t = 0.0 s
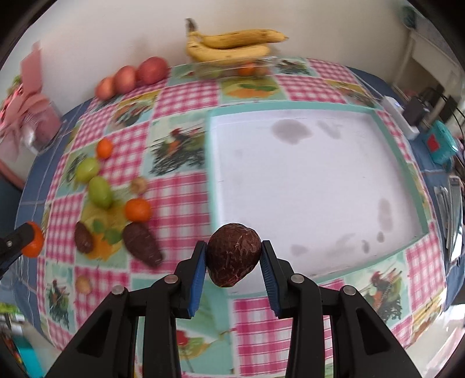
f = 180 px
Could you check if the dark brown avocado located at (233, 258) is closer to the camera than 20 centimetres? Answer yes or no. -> yes
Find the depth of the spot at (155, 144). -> 25.0 centimetres
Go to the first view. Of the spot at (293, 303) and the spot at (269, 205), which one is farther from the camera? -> the spot at (269, 205)
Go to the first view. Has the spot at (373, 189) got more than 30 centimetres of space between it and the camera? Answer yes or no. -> no
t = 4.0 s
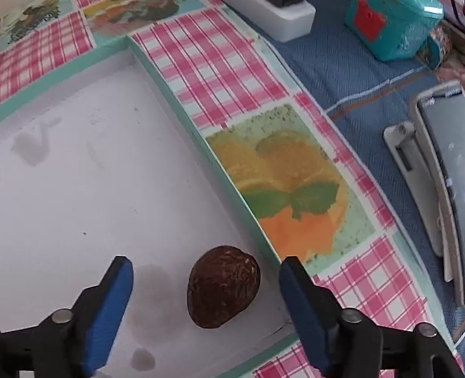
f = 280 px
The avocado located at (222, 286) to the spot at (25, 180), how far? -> 15.9 centimetres
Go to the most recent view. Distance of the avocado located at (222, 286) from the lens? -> 12.2 centimetres
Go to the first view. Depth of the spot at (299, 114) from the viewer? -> 23.6 centimetres
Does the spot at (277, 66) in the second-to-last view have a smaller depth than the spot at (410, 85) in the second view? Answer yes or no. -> no
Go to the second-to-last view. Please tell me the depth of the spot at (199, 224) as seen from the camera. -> 19.4 centimetres
